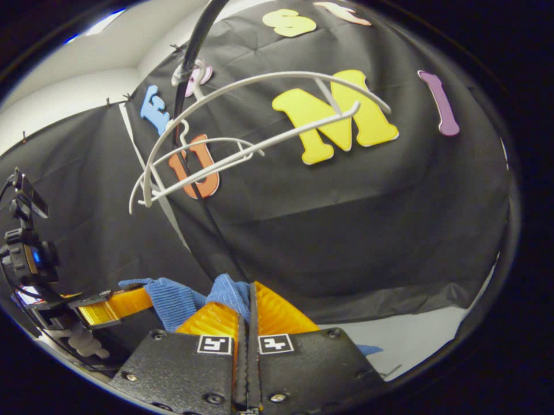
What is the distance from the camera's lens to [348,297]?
0.83m

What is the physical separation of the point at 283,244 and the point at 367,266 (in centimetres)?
40.1

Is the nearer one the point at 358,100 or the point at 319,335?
the point at 319,335

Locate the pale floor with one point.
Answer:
(411,340)

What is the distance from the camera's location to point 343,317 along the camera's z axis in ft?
2.92

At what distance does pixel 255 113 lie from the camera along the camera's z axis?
0.60 m

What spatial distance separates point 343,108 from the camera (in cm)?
47.6

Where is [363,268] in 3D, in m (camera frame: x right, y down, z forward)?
(0.395, 0.300, 0.721)

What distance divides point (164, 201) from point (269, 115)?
80.6 centimetres

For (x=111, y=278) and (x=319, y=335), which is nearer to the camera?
(x=319, y=335)

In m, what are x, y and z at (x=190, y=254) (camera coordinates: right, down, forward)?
(-0.496, 0.314, 0.962)

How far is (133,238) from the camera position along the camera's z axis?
74.6 cm

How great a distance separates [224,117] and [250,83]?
0.19m

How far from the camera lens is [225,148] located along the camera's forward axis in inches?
27.81

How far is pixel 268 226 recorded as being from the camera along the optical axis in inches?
30.56

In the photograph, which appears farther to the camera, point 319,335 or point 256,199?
point 256,199

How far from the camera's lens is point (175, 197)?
93.5 cm

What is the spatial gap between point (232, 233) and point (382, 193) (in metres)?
0.68
